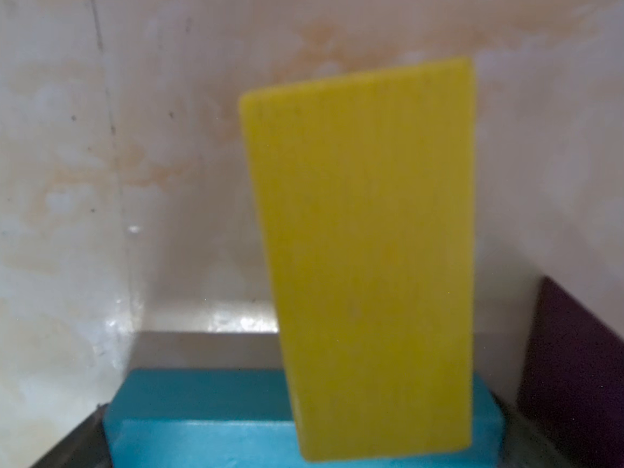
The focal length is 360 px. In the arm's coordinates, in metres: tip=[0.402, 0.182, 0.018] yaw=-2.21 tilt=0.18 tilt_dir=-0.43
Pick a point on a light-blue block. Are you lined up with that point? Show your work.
Light-blue block: pixel (202, 440)
Where the gripper would land: (303, 423)
Gap right in the image ~ -0.022 m
Gap up in the image ~ 0.007 m, ignoring height (the point only appears below the landing spot because of the viewpoint)
Image right, in the arm's axes = (cos(yaw), sin(yaw)) = (cos(-2.21), sin(-2.21)) = (-0.597, -0.803)
Image up, in the arm's axes = (-sin(yaw), cos(yaw)) = (0.803, -0.597)
Move = gap right * image right + gap up * image up = -0.022 * (-0.597, -0.803) + 0.007 * (0.803, -0.597) = (0.019, 0.013) m
New position = tip + move = (0.402, 0.182) + (0.019, 0.013) = (0.421, 0.195) m
Length of the move = sqrt(0.019**2 + 0.013**2) = 0.023 m
Lined up (within 0.02 m)? 0.023 >= 0.02, so no
